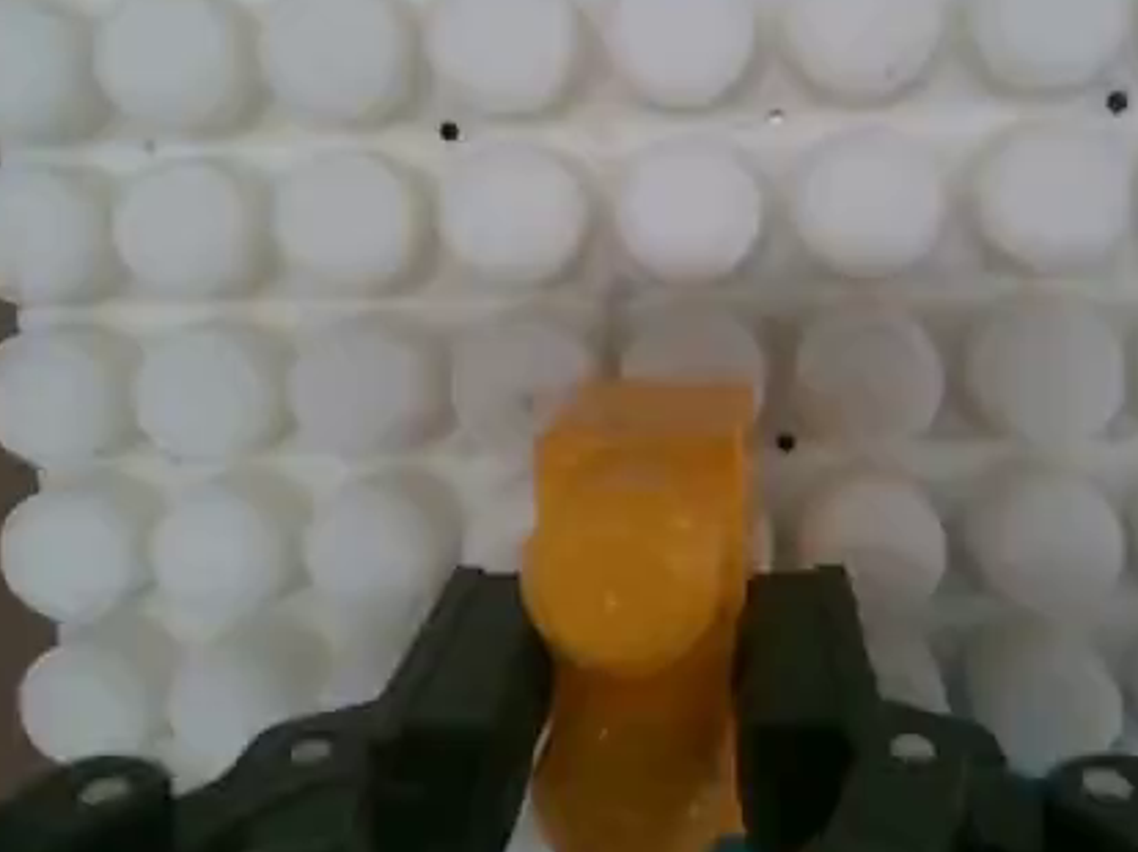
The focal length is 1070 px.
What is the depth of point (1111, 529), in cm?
18.8
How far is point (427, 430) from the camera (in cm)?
20.4
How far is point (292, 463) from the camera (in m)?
0.213
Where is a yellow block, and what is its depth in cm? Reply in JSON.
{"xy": [636, 617], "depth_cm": 12.0}
